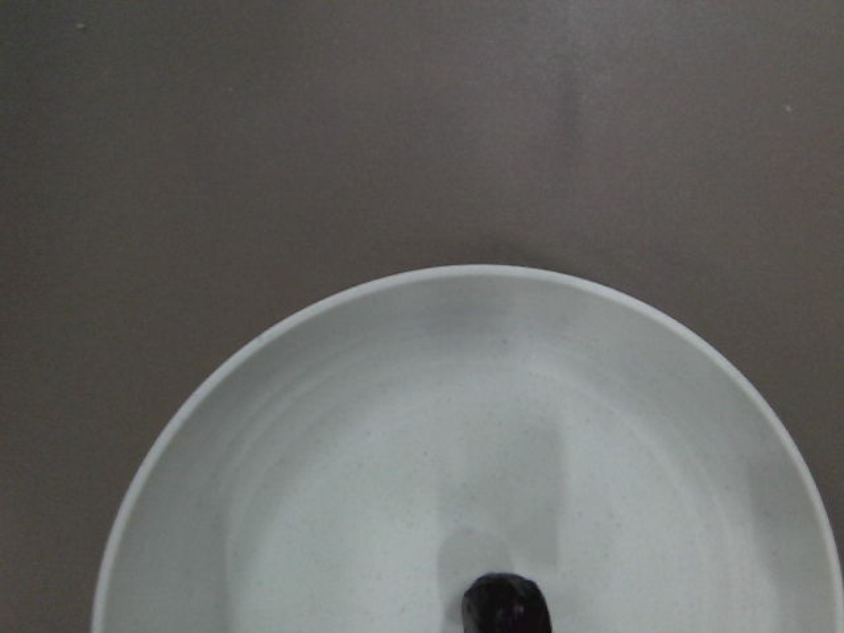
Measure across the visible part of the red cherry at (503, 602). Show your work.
True span: about 2.4 cm
Endpoints: (462, 602), (546, 602)
Span in the image = 546 - 462 = 84 px
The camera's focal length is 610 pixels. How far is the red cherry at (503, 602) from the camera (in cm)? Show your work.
Distance from the camera = focal length * true span / span in the image = 610 * 2.4 / 84 = 17.4 cm
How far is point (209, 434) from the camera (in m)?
0.16
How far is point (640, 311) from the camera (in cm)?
16.6
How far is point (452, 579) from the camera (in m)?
0.18
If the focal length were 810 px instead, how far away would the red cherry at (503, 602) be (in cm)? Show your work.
Distance from the camera = focal length * true span / span in the image = 810 * 2.4 / 84 = 23.1 cm
